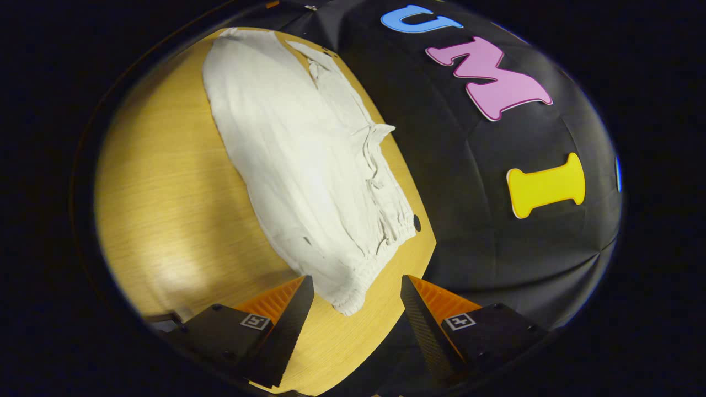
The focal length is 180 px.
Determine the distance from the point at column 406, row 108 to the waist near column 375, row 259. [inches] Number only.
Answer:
20.9
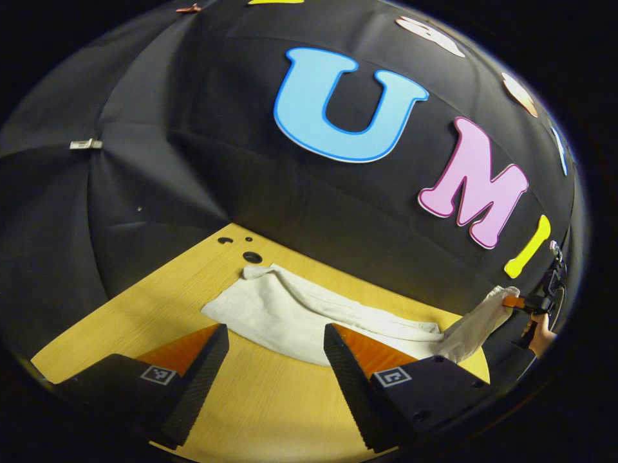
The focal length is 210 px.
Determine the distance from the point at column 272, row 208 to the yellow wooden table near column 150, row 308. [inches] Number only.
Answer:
16.2
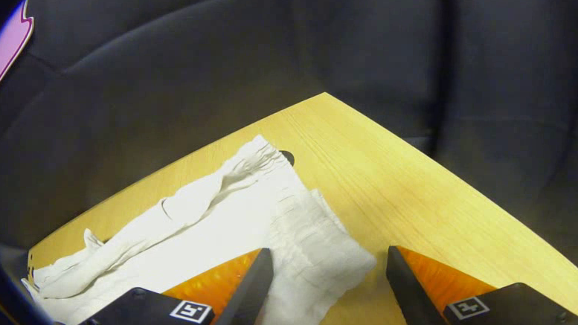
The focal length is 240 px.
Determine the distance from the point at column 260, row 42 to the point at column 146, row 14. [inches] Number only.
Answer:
7.0
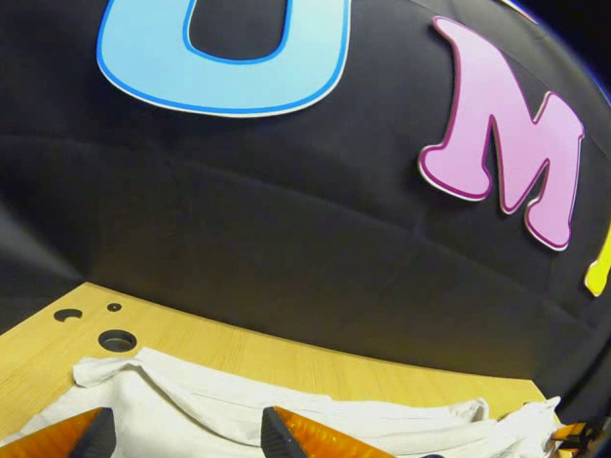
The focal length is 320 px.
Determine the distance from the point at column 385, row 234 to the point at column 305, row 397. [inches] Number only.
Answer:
9.7
